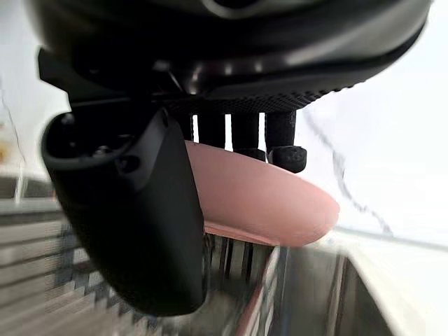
Would the surface at <398, 225> be more than 100 millimeters from the camera in this shot? Yes or no?
Yes.
Would the plate at <269, 203> be more than 60 millimeters from the camera in this shot? Yes or no?
Yes.
Would the surface at <272, 59> be more than 20 millimeters from the camera in this shot? Yes or no?
Yes.
Would the surface at <394, 91> be more than 700 millimeters from the camera in this shot? Yes or no?
No.
Would the surface at <430, 112> be more than 100 millimeters from the camera in this shot? Yes or no?
Yes.
Would the surface at <183, 224> be more than 95 millimeters from the camera in this shot? Yes or no?
No.
Taking depth into account, what's the distance between the surface at <272, 59> and the surface at <183, 224> in millimeters? Tell me briefly.
It comes to 49 millimeters.
What's the depth of the surface at <364, 193> in this frame in millimeters? Tell me briefly.
Close to 361 millimeters.
